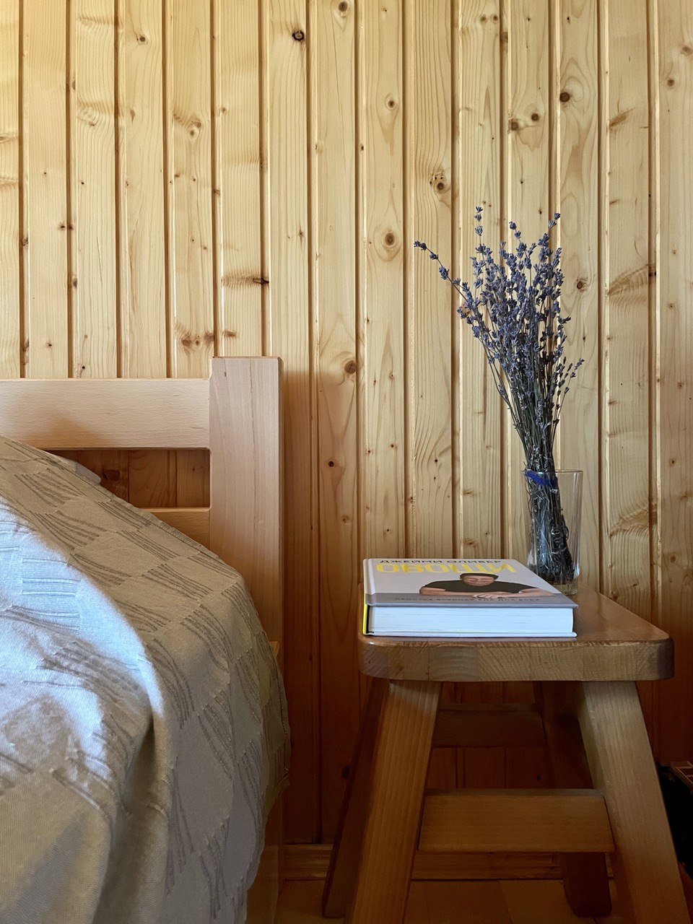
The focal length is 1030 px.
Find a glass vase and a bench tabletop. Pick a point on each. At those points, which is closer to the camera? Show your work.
Glass vase: at (554, 525), depth ≈ 120.2 cm
Bench tabletop: at (532, 658), depth ≈ 101.0 cm
Comparison: 101.0 < 120.2
Closer: bench tabletop
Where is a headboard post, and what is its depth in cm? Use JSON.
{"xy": [248, 478], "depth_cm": 132.3}
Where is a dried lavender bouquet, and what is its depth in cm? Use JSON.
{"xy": [525, 367], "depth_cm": 118.0}
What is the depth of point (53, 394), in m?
1.338
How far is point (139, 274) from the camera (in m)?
1.406
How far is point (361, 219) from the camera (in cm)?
140.2
